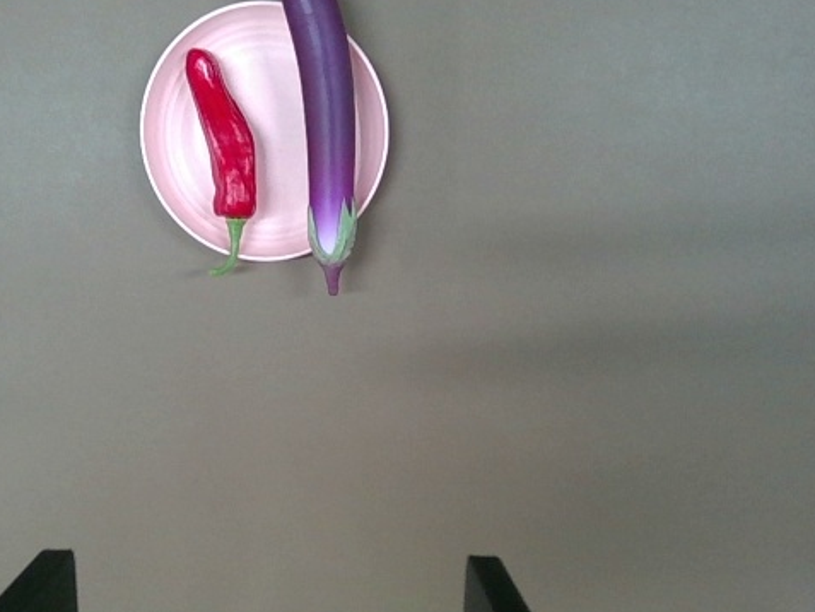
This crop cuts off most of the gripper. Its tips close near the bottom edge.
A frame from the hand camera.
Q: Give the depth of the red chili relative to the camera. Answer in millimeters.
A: Approximately 509 mm
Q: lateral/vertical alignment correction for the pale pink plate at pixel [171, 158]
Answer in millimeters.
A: Left 106 mm; up 180 mm
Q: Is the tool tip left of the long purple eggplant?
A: Yes
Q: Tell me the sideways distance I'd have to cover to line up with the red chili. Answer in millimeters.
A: Left 60 mm
